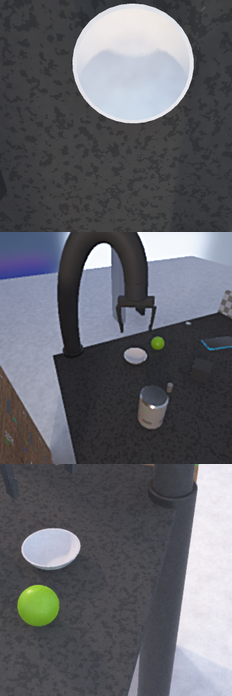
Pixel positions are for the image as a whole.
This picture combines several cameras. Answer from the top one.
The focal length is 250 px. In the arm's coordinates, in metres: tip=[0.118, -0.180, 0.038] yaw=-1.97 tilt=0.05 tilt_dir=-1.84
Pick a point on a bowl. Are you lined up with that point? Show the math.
Bowl: pixel (133, 63)
Where the gripper would land: (129, 70)
Gap right in the picture ≈ 0.003 m
Gap up in the picture ≈ 0.006 m
Picture right, in the arm's axes = (cos(yaw), sin(yaw)) = (cos(-1.97), sin(-1.97)) = (-0.389, -0.921)
Picture up, in the arm's axes = (-sin(yaw), cos(yaw)) = (0.921, -0.389)
Move = gap right × picture right + gap up × picture up = 0.003 × (-0.389, -0.921) + 0.006 × (0.921, -0.389) = (0.004, -0.005) m
New position = tip + move = (0.118, -0.180) + (0.004, -0.005) = (0.122, -0.185) m
Distance to move = √(0.004² + (-0.005)²) = 0.006 m
Lined up (within 0.02 m)? 0.006 < 0.02, so yes
